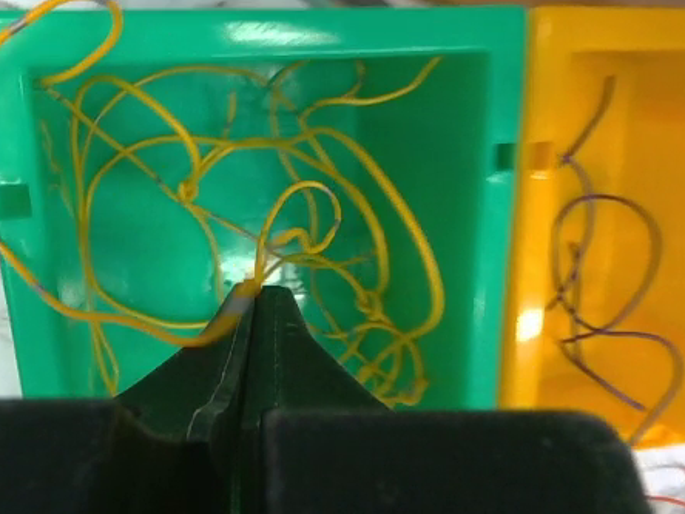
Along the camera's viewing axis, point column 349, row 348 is 23 cm out.
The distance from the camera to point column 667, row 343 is 24 cm.
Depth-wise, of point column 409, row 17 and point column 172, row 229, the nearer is point column 409, row 17.
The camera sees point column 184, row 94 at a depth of 19 cm.
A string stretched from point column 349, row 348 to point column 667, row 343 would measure 12 cm.
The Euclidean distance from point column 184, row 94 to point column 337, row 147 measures 5 cm.
